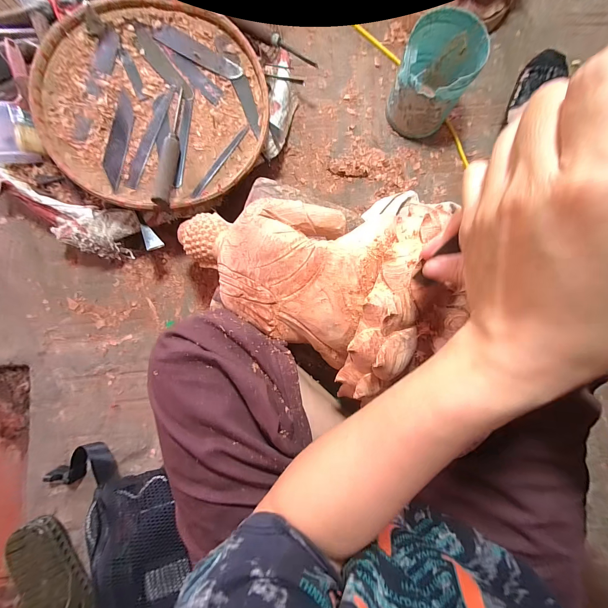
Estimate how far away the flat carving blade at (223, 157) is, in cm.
39.5
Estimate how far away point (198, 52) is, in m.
0.397
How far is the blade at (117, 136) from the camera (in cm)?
38.2
